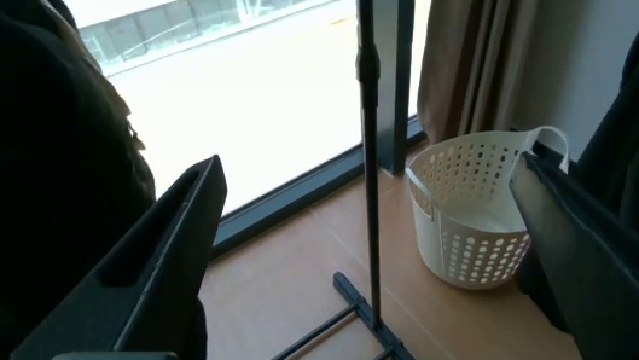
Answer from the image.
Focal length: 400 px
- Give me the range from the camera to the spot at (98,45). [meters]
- Approximately 0.988 meters.
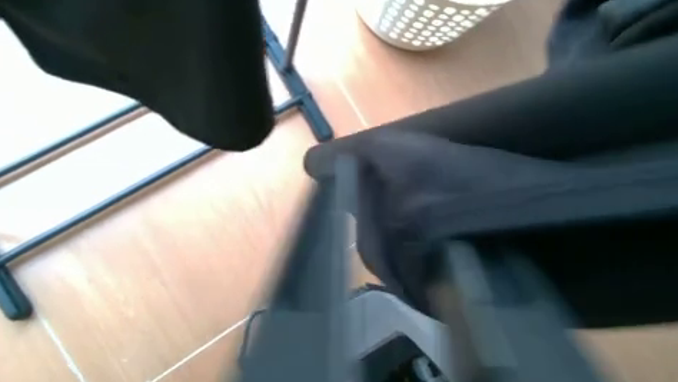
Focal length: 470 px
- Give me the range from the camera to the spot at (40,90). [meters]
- Approximately 1.090 meters.
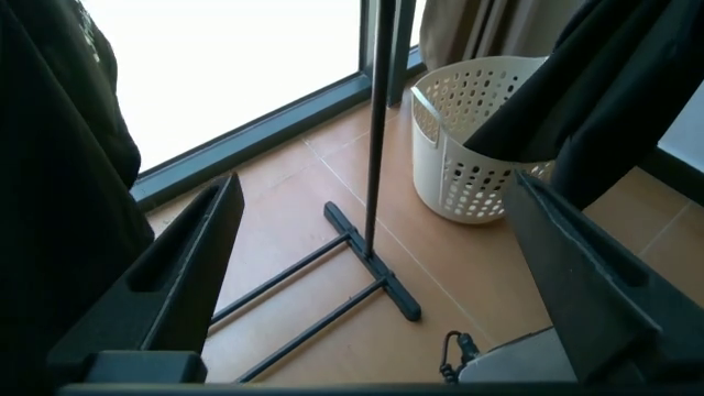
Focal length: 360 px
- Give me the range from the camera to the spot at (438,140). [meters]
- Approximately 0.712 meters.
